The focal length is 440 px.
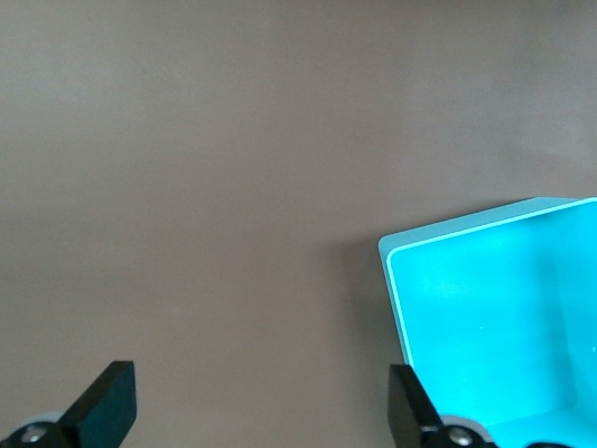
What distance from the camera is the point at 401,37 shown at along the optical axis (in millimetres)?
521

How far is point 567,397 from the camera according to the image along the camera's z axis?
0.603m

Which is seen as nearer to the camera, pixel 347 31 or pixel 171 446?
pixel 347 31

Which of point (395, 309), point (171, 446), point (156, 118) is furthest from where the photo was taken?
point (171, 446)

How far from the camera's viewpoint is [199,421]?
0.602 m

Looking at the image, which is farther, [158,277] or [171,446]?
[171,446]

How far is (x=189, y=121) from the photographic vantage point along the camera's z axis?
0.533 m

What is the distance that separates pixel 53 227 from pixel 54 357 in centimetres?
17.9

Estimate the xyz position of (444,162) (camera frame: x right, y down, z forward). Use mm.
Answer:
(184, -77, 548)

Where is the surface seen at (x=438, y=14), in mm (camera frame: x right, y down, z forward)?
(169, -254, 517)

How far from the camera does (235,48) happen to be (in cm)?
51.9

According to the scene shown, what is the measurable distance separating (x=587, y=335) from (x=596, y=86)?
1.022 ft

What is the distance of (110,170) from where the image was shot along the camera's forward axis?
54.1 cm

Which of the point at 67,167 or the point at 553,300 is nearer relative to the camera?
the point at 67,167

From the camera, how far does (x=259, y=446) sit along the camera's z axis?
611 mm

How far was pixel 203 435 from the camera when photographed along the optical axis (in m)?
0.606

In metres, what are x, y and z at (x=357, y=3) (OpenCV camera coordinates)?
(0.071, -0.264, 0.513)

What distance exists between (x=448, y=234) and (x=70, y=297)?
481 millimetres

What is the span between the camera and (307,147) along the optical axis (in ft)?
1.775

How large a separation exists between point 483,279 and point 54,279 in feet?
1.849

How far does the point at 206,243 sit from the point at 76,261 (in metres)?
0.172

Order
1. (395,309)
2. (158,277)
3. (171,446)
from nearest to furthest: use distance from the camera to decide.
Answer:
1. (395,309)
2. (158,277)
3. (171,446)

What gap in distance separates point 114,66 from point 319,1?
26.0 centimetres
